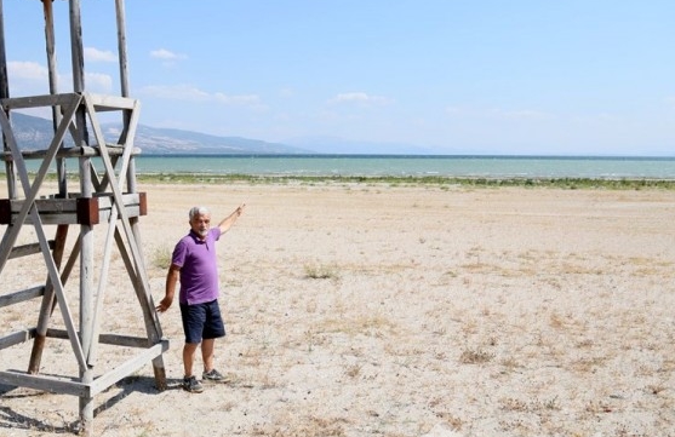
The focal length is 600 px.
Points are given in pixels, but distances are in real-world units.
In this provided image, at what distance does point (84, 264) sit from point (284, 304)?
5098 millimetres

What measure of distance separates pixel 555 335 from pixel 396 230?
40.1 ft

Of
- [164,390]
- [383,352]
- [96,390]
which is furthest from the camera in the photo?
[383,352]

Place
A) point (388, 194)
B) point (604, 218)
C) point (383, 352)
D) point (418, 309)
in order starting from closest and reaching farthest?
1. point (383, 352)
2. point (418, 309)
3. point (604, 218)
4. point (388, 194)

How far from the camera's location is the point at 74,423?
5.32 metres

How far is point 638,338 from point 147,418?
642 centimetres

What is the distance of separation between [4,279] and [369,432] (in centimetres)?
912

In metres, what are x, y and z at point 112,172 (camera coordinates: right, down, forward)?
(-1.93, -0.39, 5.03)

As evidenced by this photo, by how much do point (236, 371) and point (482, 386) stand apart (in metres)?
2.70

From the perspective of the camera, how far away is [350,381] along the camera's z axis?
6.66m

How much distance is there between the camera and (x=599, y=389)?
21.3ft

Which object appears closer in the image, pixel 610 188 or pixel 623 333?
pixel 623 333

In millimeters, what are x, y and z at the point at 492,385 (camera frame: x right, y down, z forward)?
(1630, 1766, 6559)

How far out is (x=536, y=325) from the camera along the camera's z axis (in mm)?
8970

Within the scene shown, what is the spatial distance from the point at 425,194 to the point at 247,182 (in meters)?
19.5

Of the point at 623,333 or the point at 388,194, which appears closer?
the point at 623,333

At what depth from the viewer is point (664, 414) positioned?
589cm

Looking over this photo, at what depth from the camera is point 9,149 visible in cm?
555

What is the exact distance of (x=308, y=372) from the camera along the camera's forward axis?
22.6 feet

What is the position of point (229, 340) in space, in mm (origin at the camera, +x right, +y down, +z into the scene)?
(-1449, 1639, 8045)

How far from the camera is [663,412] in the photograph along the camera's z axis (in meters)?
5.94

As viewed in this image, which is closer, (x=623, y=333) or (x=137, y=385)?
(x=137, y=385)

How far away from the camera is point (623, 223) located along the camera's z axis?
23326mm
